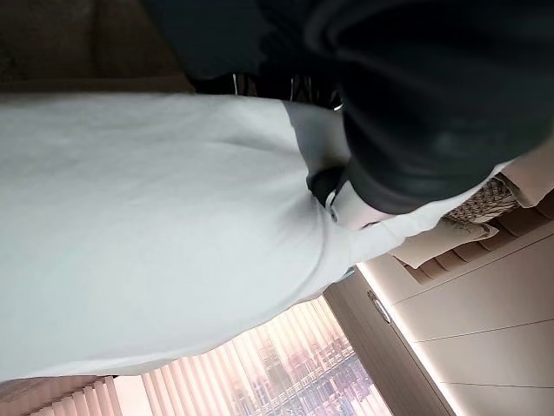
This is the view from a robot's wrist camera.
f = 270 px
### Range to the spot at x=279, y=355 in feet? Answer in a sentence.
The estimated depth of the spot at x=279, y=355 from the camera is 5.4 ft.

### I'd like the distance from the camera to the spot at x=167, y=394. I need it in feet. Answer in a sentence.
In camera coordinates, the spot at x=167, y=394 has a depth of 4.8 ft.

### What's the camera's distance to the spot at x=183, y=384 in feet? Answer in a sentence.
From where the picture was taken, the spot at x=183, y=384 is about 4.9 ft away.

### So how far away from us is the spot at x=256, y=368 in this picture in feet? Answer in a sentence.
The estimated depth of the spot at x=256, y=368 from the camera is 5.2 ft.

